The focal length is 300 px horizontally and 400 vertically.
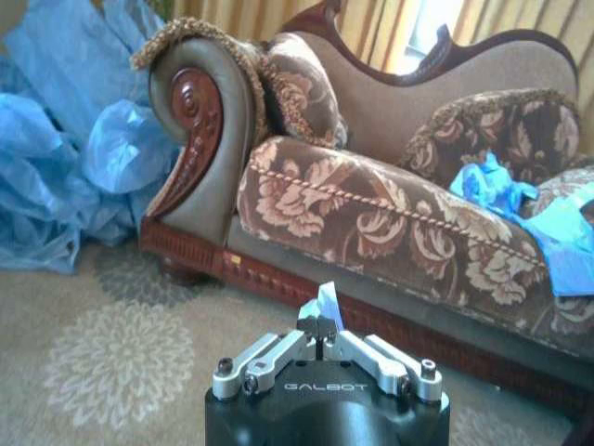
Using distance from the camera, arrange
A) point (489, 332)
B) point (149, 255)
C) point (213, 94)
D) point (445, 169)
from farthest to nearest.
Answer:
1. point (445, 169)
2. point (149, 255)
3. point (489, 332)
4. point (213, 94)

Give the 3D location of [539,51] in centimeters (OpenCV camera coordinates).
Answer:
(126.8, -69.8, 160.6)

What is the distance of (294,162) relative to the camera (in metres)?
0.852

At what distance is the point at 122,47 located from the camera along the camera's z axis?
3.920 ft

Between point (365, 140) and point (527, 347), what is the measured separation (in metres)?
0.959

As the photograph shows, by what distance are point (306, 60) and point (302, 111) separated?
17.1 cm

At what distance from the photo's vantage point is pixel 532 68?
1592 mm

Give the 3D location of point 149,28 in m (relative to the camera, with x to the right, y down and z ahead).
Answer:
(-0.678, -0.660, 1.335)

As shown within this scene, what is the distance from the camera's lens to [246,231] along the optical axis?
0.894m

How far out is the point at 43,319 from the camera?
2.519 ft

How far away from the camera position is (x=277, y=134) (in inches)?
38.73

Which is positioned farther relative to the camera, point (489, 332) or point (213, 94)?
point (489, 332)

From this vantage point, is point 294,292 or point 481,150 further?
point 481,150

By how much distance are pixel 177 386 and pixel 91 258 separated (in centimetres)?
50.2

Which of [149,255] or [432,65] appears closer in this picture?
[149,255]

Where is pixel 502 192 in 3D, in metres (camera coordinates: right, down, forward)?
(0.817, -0.102, 1.226)

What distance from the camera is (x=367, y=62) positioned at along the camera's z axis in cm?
204.6

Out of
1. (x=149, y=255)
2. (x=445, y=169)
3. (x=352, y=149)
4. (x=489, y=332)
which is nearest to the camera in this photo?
(x=489, y=332)

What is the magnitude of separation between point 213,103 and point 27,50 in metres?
0.728

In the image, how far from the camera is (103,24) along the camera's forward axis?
1.152 meters

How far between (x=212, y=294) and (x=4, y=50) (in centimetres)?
94.1

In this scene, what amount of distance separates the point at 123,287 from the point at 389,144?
50.84 inches

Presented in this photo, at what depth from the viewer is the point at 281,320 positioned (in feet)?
3.509
